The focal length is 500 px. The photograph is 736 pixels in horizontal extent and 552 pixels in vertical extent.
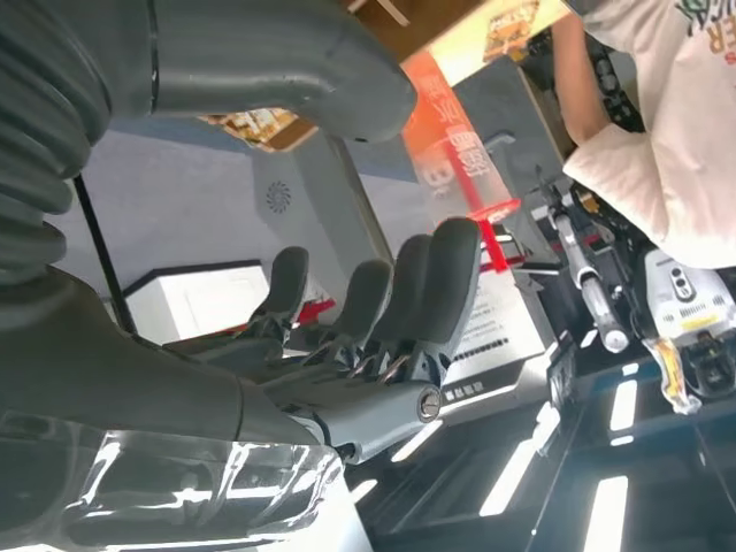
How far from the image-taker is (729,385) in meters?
1.772

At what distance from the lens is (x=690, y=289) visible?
5.754 feet

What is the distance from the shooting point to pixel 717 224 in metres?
0.778

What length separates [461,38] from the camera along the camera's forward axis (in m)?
0.524

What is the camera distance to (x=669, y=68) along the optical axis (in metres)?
0.808

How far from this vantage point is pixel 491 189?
0.470 m

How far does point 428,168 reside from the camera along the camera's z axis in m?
0.492

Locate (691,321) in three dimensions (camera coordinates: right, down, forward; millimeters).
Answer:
(1200, 168, 1744)

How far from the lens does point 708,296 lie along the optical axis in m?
1.736

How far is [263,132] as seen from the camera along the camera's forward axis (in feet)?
0.790

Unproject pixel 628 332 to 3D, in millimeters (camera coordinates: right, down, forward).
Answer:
(1034, 226, 1888)
